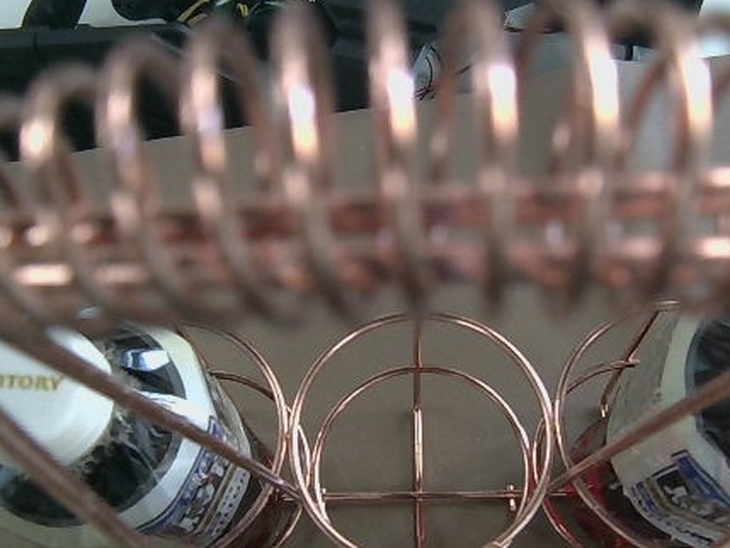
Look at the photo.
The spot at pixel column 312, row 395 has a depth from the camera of 38 centimetres.
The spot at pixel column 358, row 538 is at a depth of 35 centimetres.
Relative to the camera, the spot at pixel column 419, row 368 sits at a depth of 35 centimetres.
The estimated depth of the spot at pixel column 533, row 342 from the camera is 39 centimetres.
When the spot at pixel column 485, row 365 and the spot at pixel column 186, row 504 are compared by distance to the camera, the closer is the spot at pixel column 186, row 504.
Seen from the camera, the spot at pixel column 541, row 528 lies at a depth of 35 centimetres.
